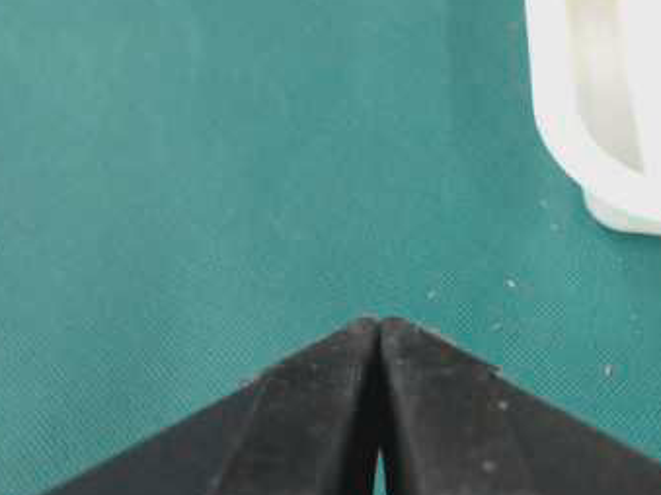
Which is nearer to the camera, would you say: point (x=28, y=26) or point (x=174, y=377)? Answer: point (x=174, y=377)
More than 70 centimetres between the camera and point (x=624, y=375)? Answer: no
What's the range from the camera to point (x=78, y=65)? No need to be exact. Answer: 35 centimetres
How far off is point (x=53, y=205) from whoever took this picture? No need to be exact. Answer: 32 centimetres
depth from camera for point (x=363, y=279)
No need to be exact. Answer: 31 centimetres
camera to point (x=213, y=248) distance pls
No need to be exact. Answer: 32 centimetres
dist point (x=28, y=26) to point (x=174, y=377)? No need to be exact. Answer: 12 centimetres
